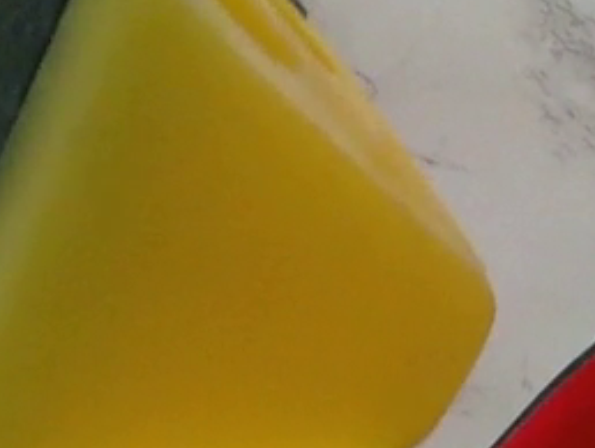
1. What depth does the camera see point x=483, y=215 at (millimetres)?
288
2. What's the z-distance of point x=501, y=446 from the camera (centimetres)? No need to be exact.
21
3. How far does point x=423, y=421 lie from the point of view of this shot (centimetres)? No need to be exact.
7
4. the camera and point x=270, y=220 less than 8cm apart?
Yes.
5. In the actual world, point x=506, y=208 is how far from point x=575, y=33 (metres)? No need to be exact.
0.09
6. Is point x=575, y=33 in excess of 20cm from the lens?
Yes.
